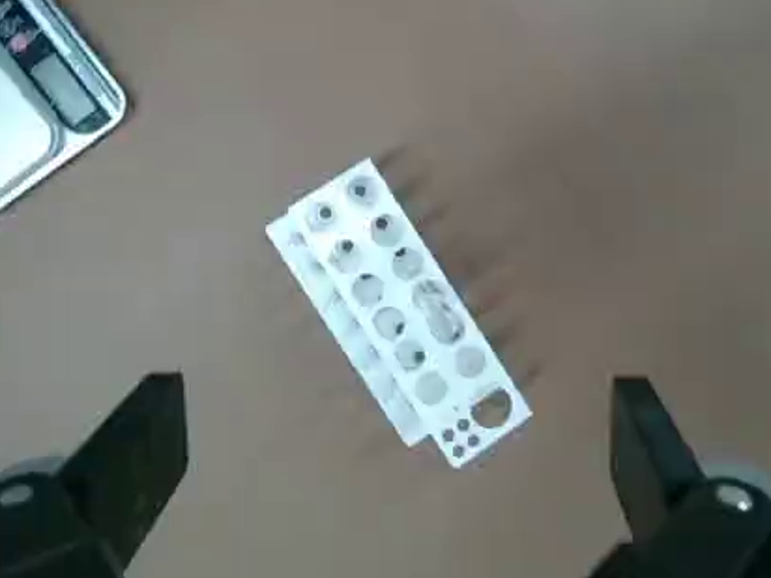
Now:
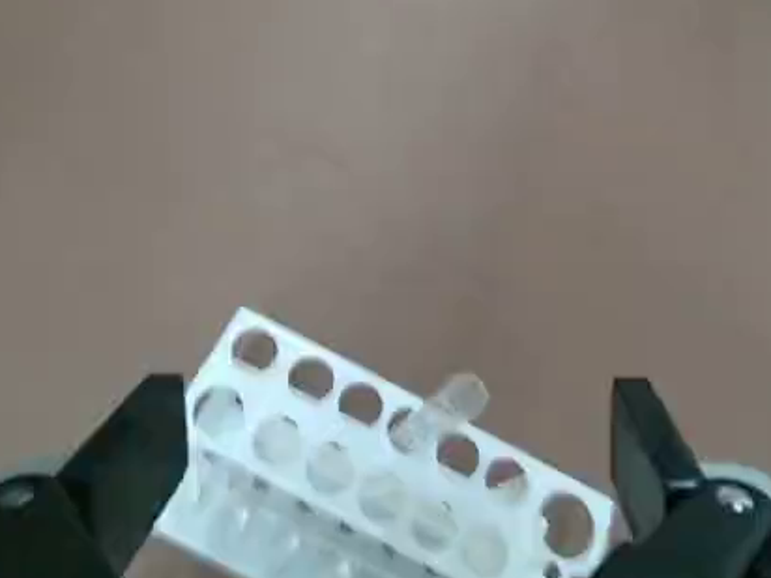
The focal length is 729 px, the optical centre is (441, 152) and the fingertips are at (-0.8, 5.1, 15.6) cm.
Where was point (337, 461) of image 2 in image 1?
[374, 287]
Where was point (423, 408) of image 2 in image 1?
[446, 291]
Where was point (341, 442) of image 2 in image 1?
[382, 279]
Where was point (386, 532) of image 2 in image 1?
[380, 341]
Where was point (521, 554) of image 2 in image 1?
[450, 403]
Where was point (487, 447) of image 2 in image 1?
[470, 336]
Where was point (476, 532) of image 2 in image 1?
[432, 375]
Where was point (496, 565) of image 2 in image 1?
[432, 399]
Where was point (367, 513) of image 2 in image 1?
[374, 326]
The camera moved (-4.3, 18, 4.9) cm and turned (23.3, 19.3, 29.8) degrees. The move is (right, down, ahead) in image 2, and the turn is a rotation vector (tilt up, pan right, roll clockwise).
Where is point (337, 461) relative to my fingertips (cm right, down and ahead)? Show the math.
Match in image 1: (374, 287)
Lens distortion: small
Corrected for the turn = (374, 287) rotated by (-23.3, -19.3, -29.8) degrees = (271, 751)
Shift in y = 751 - 461 = 290 px
Pixels from centre = 751 - 152 = 599 px
Depth = (focal length * move down - pixels from centre * move ahead) / shift = (729 * 18 - 599 * 4.9) / 290 = (13122 - 2935.1) / 290 = 10186.9 / 290 = 35.1 cm
Right of the camera = (x - centre x) * depth / focal length = (337 - 441) * 35.1 / 729 = -5.0 cm
Down from the camera = (y - centre y) * depth / focal length = (461 - 152) * 35.1 / 729 = 14.9 cm
Offset = (right, down, depth) - fingertips = (-5.0, 14.9, 35.1) - (-0.8, 5.1, 15.6) = (-4.2, 9.8, 19.5) cm
Would closing now pinch that exact spot? no
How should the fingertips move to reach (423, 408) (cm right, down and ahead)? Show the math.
Match in image 1: (446, 291)
Lens distortion: small
Corrected for the turn = (446, 291) rotated by (-23.3, -19.3, -29.8) degrees = (354, 691)
Shift in y = 691 - 408 = 283 px
Pixels from centre = 691 - 152 = 539 px
Depth = (focal length * move down - pixels from centre * move ahead) / shift = (729 * 18 - 539 * 4.9) / 283 = (13122 - 2641.1) / 283 = 10480.9 / 283 = 37.0 cm
Right of the camera = (x - centre x) * depth / focal length = (423 - 441) * 37.0 / 729 = -0.9 cm
Down from the camera = (y - centre y) * depth / focal length = (408 - 152) * 37.0 / 729 = 13.0 cm
Offset = (right, down, depth) - fingertips = (-0.9, 13.0, 37.0) - (-0.8, 5.1, 15.6) = (-0.1, 7.9, 21.4) cm
Would closing now pinch that exact spot? no
